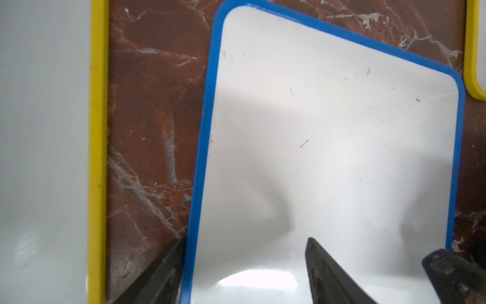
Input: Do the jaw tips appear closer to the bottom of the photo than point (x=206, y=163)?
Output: yep
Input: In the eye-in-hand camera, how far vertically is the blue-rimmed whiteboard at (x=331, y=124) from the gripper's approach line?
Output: 5.2 cm up
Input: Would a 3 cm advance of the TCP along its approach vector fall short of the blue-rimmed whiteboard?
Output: yep
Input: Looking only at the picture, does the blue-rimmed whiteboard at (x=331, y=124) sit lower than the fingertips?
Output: nope
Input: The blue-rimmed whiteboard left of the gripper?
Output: nope
